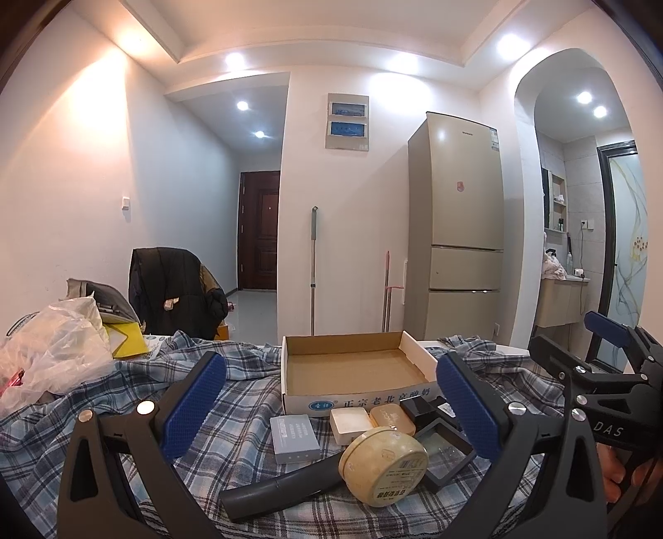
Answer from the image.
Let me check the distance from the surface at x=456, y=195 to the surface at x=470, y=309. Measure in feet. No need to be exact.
2 feet
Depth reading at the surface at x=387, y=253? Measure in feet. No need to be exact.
5 feet
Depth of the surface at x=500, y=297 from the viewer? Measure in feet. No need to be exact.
5 feet
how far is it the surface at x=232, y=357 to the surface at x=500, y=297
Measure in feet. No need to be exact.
6 feet
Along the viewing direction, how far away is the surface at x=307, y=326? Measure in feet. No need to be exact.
6 feet
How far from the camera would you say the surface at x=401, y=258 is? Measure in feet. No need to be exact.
6 feet
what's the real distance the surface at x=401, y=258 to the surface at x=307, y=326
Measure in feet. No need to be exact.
3 feet
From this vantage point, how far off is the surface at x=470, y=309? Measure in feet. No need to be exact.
5 feet
